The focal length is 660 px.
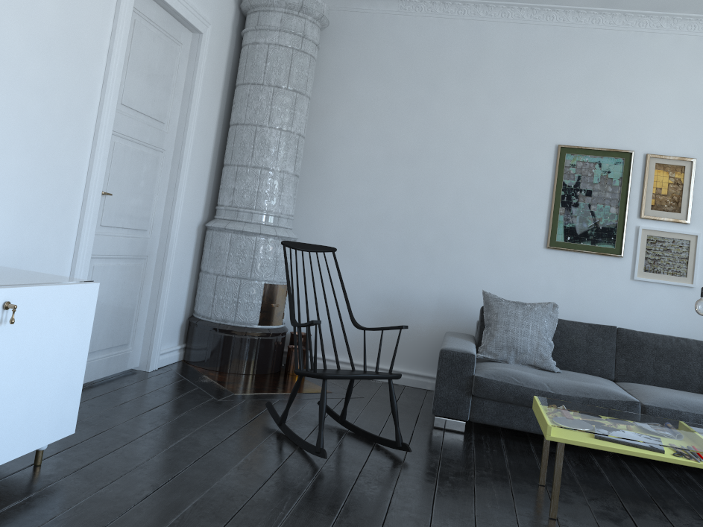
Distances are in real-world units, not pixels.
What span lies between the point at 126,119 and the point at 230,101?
1485mm

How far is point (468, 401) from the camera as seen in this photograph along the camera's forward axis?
4061 millimetres

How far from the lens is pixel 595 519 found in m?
2.96

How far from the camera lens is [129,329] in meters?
4.31

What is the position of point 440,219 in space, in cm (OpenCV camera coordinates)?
(71, -35, 523)

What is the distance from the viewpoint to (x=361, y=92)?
17.5 feet

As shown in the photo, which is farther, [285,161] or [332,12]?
[332,12]

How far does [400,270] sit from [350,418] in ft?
5.14

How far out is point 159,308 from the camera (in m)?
4.51

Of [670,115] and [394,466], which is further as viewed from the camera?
[670,115]

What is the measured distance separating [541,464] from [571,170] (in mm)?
2551

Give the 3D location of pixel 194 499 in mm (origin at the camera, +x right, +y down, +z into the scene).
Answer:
(-591, 883, 2585)

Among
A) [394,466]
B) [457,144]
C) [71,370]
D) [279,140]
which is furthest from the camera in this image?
[457,144]

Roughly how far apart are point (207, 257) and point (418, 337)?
1.76 m

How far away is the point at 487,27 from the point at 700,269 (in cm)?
247

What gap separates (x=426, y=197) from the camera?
5.25 metres

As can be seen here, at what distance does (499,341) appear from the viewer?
4466 mm

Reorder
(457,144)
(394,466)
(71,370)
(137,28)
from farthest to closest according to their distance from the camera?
(457,144) > (137,28) > (394,466) > (71,370)

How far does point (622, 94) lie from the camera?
16.3 ft

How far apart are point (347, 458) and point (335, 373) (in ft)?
1.33

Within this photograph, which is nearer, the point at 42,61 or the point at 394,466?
the point at 42,61

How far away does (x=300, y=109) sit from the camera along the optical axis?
16.3 ft

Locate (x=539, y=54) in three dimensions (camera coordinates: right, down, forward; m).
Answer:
(1.50, -1.67, 5.09)
